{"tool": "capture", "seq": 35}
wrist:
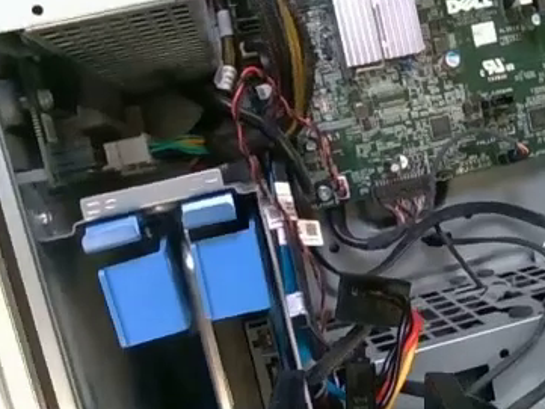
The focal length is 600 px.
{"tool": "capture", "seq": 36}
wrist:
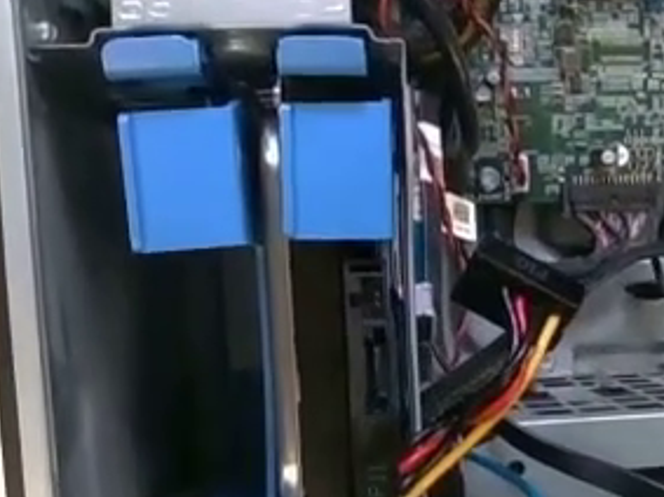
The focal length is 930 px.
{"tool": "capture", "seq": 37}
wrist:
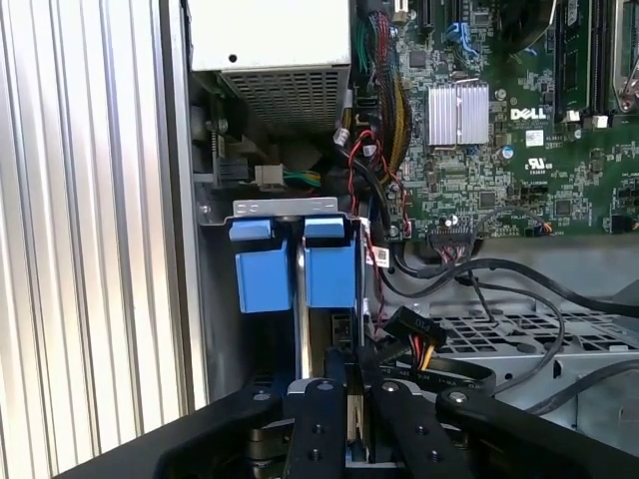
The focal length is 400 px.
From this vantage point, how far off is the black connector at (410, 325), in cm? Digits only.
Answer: 17.5
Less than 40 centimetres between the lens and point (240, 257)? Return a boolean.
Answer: True
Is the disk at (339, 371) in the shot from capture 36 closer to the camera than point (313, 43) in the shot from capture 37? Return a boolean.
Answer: False
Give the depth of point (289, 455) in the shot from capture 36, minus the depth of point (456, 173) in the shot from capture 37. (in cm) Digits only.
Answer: -10.4
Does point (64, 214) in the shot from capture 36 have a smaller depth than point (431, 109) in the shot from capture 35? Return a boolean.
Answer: True
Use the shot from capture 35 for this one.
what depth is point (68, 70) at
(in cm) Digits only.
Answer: 22.0
